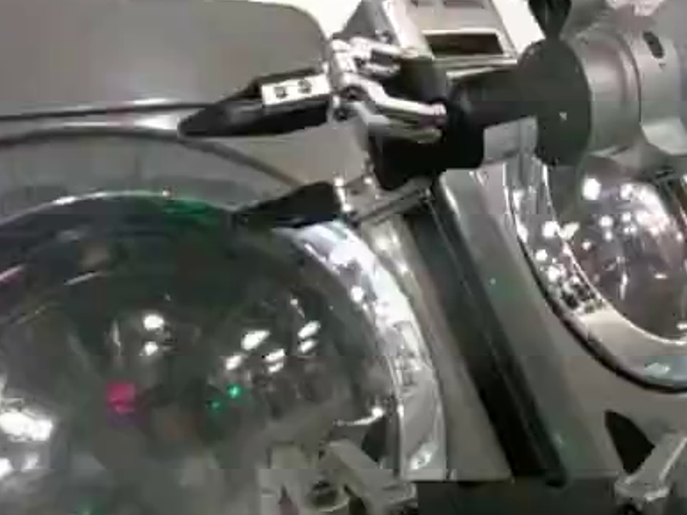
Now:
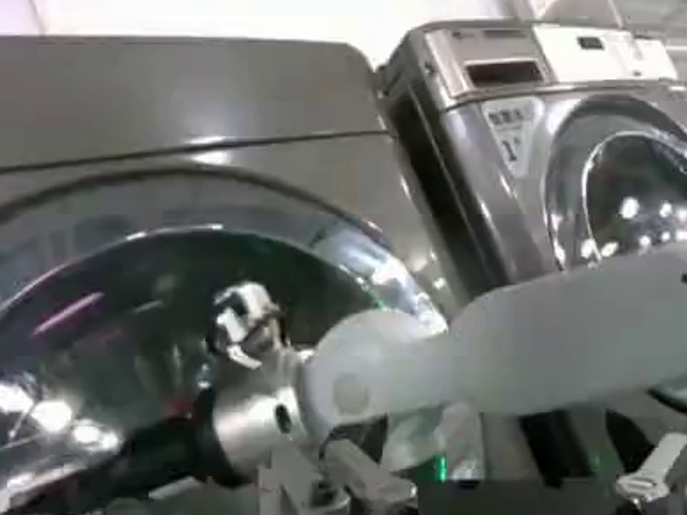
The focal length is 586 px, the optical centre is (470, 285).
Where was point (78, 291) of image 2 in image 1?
out of view
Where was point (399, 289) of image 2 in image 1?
[360, 269]
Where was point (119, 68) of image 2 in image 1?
[44, 18]
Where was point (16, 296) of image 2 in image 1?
out of view
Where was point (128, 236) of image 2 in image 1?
[57, 199]
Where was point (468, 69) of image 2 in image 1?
[426, 39]
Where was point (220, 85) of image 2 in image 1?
[160, 43]
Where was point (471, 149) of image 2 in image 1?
hidden
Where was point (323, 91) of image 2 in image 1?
[274, 55]
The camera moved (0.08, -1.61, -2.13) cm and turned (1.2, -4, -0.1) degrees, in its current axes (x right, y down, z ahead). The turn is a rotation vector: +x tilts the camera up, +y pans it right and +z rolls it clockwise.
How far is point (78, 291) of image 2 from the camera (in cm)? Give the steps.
In image 1: out of view, so can't triangulate
Estimated depth: about 50.1 cm
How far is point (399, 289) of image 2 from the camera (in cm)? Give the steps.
In image 1: (360, 269)
Lens distortion: small
Corrected for the turn = (360, 269) rotated by (-1.2, 4, 0.1) degrees = (402, 281)
Shift in y = 281 - 289 = -8 px, too small to triangulate
Estimated depth: about 68.7 cm
